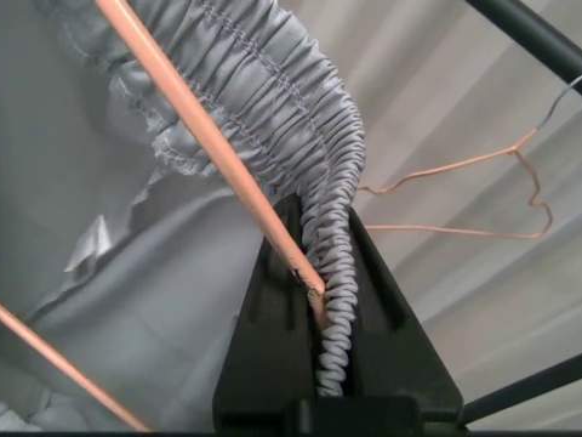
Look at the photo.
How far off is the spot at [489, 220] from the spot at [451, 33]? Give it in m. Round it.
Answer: 0.47
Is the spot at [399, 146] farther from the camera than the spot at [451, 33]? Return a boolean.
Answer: True
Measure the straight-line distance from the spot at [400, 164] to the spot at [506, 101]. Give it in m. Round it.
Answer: 0.30
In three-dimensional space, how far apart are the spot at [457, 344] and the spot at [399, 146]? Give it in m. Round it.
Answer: 0.61
